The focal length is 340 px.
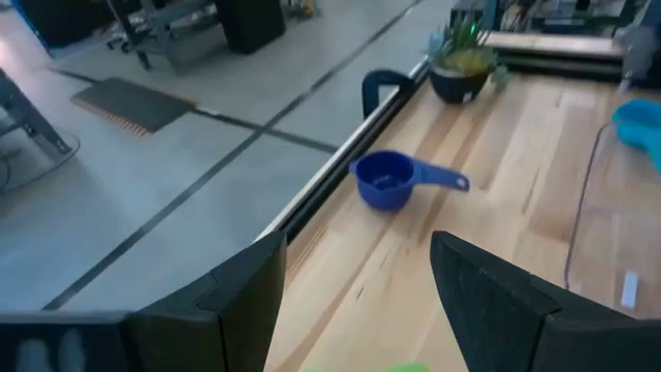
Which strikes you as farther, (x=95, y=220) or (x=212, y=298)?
(x=95, y=220)

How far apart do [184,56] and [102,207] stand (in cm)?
232.3

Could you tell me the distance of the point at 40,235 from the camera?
6.076 feet

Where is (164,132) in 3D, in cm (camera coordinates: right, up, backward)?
(-126.3, 42.2, -250.1)

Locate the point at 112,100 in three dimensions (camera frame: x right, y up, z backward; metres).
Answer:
(-2.045, 0.817, -3.069)

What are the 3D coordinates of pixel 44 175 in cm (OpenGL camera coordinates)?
(-199.9, 9.6, -229.7)

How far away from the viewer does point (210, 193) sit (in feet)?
6.21

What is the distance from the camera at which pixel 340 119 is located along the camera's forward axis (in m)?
2.27

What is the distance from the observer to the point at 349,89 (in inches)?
101.59

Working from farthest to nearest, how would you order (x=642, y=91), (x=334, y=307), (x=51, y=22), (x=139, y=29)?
(x=51, y=22) → (x=139, y=29) → (x=642, y=91) → (x=334, y=307)

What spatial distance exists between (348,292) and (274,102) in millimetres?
2416

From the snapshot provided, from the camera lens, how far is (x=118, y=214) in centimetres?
188.1

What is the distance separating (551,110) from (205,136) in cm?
223.8

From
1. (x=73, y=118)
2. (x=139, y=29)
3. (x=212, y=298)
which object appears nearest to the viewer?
(x=212, y=298)

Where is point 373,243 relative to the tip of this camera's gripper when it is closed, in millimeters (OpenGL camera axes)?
(37, -45, -284)

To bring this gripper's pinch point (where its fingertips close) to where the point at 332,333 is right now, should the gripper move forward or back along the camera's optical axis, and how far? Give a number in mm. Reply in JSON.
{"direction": "forward", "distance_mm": 214}

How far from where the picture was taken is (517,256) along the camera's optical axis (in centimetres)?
35.4

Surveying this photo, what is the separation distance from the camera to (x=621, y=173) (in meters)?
0.41

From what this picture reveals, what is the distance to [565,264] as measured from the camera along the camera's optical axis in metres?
0.34

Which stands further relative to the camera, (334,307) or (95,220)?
(95,220)

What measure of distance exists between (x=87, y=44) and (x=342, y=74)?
13.125 ft

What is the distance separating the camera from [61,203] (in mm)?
2043

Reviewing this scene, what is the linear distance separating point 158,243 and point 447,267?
5.995 ft

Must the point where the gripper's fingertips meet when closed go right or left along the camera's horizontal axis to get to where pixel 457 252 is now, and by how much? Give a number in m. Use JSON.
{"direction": "right", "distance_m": 0.023}

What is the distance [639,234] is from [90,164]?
9.287ft

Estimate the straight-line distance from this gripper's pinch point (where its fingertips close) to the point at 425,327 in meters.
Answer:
0.25
